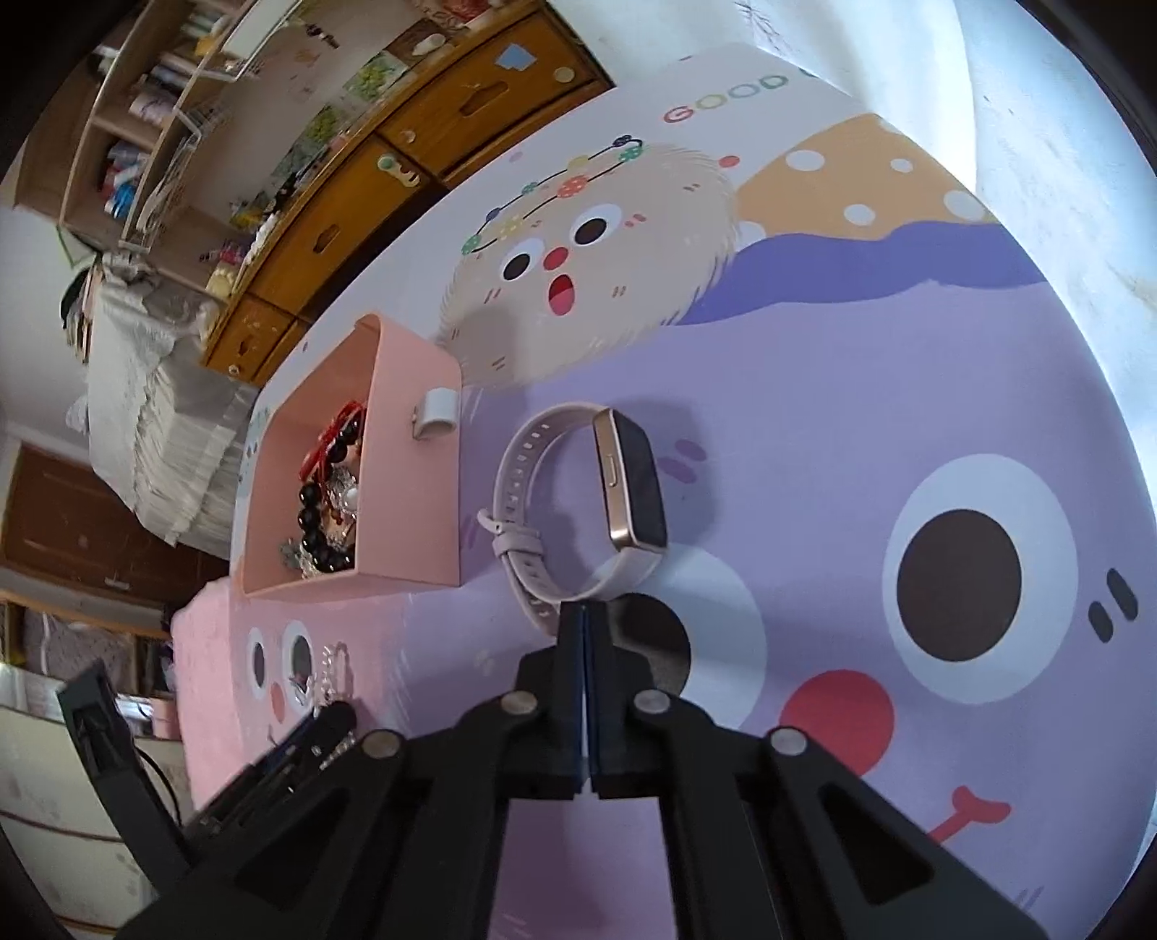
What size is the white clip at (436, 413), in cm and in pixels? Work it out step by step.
Actual size ≈ 1.8 cm
Endpoints: (436, 387), (436, 433)
Size in the image = 433 − 387 = 46 px
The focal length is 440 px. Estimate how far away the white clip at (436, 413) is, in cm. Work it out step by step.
Depth = focal length × actual size / size in the image = 440 × 1.8 / 46 = 17.2 cm
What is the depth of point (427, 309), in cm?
24.9
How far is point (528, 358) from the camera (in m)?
0.18
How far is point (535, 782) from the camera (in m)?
0.06
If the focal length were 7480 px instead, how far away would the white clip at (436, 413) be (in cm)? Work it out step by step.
Depth = focal length × actual size / size in the image = 7480 × 1.8 / 46 = 292.7 cm
